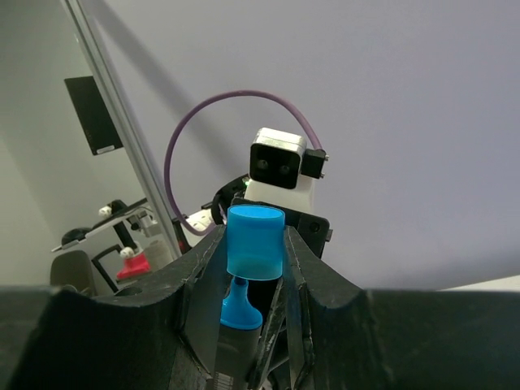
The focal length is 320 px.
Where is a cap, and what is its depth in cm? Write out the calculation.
Location: (255, 227)
Edges: (254, 279), (256, 206)
Size in the image = √((256 - 254)² + (279 - 206)²) = 73 px
Physical size ≈ 3.2 cm
Distance from the camera = focal length · physical size / size in the image = 320 · 3.2 / 73 = 14.0 cm
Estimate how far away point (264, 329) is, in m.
0.187
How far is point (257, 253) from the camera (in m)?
0.130
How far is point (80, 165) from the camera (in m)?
2.356
